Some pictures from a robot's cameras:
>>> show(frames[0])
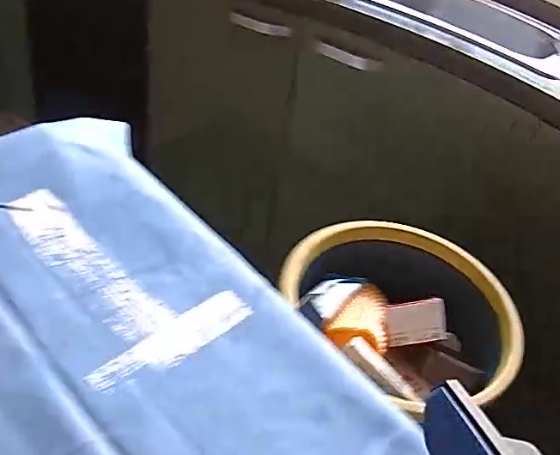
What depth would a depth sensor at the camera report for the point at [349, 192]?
0.931 meters
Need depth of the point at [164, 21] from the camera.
1.042 meters
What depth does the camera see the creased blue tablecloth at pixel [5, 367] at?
0.295 meters
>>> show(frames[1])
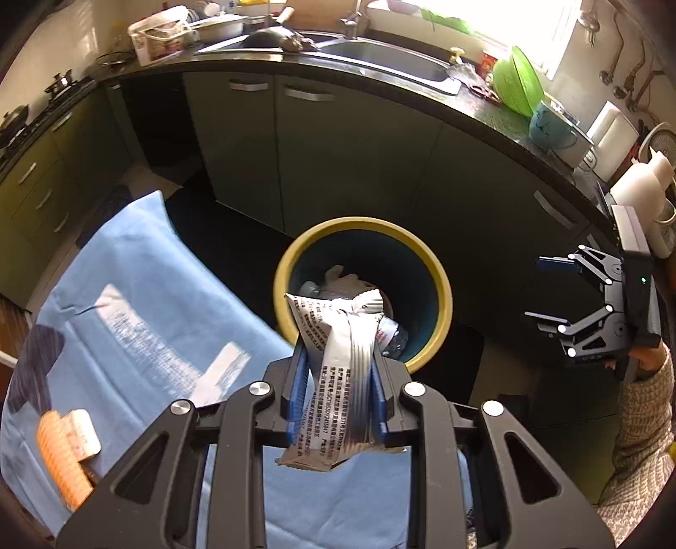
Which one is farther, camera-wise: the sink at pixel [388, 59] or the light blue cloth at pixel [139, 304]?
the sink
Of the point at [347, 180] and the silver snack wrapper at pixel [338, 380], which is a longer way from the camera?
the point at [347, 180]
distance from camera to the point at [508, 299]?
0.708 meters
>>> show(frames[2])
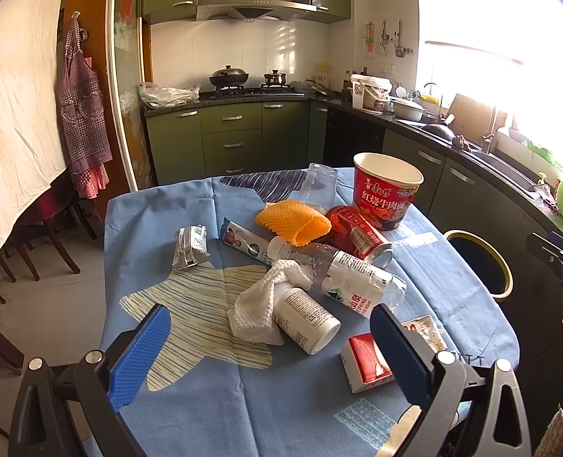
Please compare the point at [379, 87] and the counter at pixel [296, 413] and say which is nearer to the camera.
the counter at pixel [296, 413]
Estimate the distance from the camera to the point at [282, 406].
0.188 meters
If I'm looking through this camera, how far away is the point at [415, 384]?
0.061 meters
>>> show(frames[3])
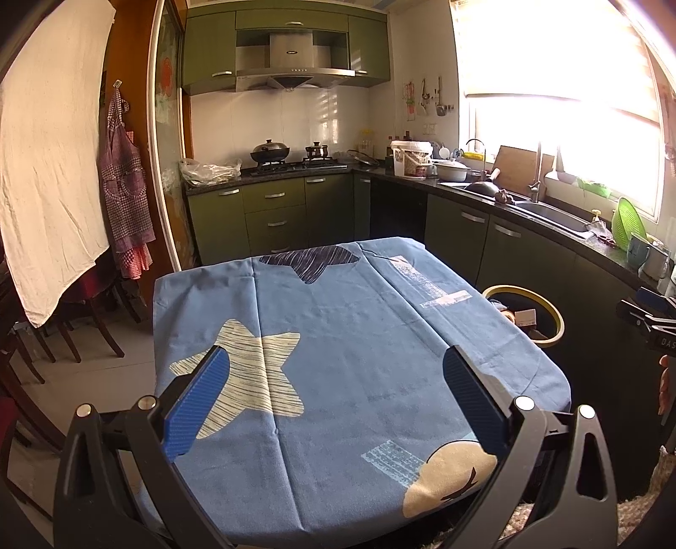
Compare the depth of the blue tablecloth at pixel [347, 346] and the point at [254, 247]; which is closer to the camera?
the blue tablecloth at pixel [347, 346]
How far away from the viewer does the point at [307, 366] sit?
0.346 meters
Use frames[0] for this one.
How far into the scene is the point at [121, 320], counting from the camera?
0.343 meters
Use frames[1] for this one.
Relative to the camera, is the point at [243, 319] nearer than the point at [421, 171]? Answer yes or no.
yes
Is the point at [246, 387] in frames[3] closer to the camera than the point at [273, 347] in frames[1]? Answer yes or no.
no
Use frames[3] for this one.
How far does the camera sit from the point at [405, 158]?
1.341 meters
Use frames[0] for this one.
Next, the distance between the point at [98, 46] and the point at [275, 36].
0.588 meters
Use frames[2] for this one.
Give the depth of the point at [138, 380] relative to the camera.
0.066 meters
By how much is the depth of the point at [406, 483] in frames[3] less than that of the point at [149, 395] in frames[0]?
0.111 meters
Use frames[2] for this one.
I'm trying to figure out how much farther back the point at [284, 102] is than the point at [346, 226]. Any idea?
1.391 meters
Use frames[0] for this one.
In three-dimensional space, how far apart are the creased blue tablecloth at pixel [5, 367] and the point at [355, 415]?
0.225 meters
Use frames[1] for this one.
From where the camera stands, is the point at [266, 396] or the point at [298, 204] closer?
the point at [266, 396]
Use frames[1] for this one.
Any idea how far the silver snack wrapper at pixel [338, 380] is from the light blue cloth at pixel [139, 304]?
0.268 meters
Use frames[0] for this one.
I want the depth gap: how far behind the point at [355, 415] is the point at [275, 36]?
0.564 meters
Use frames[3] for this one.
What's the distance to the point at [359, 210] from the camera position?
2.026 meters
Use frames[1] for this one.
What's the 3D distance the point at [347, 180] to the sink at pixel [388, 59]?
0.505 meters
